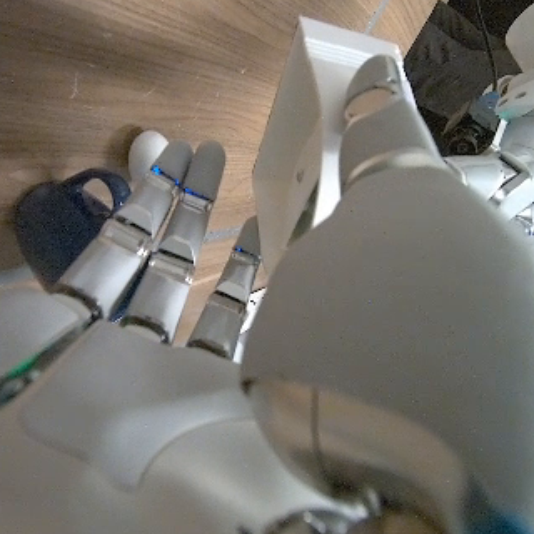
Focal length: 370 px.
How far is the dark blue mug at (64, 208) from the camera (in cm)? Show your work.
True size ~ 9.4 cm
Edge pixels: (23, 257), (99, 168)
Size in pixels = sqrt((99 - 23)**2 + (257 - 168)**2) = 117 px
Depth = focal length * true size / size in pixels = 370 * 9.4 / 117 = 29.7 cm
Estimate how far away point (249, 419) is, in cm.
6.3
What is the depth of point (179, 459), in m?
0.056
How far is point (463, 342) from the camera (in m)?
0.053
